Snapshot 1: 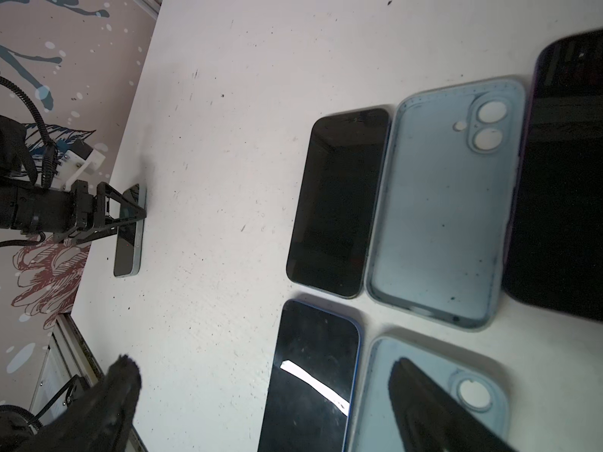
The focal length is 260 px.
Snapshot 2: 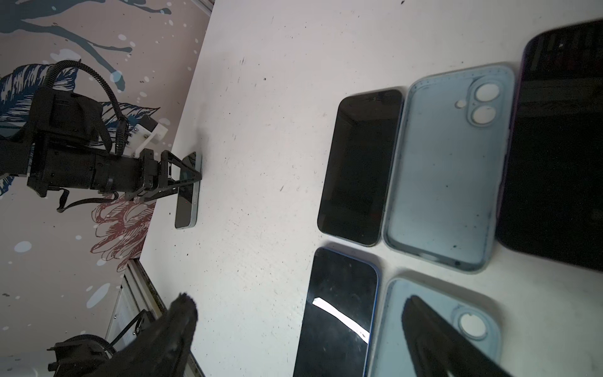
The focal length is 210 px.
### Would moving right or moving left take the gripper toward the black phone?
Right

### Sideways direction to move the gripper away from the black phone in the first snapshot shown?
Left

